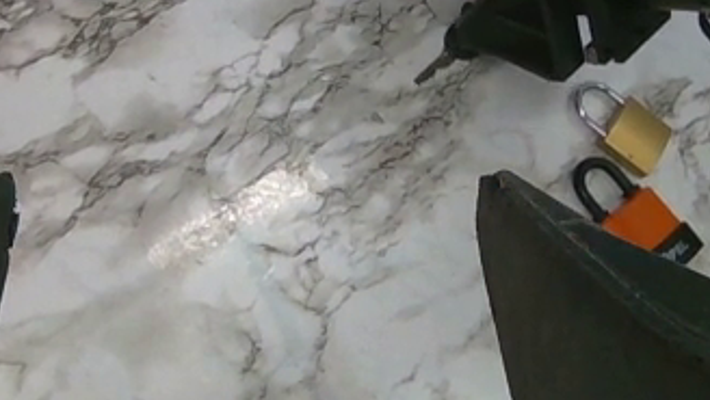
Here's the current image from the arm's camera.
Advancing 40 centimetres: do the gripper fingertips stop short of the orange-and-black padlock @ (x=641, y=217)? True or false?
False.
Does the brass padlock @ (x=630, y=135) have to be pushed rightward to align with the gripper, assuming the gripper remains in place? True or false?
False.
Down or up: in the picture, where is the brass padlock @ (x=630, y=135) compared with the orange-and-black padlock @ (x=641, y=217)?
Up.
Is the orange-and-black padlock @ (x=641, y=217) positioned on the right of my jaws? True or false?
True.
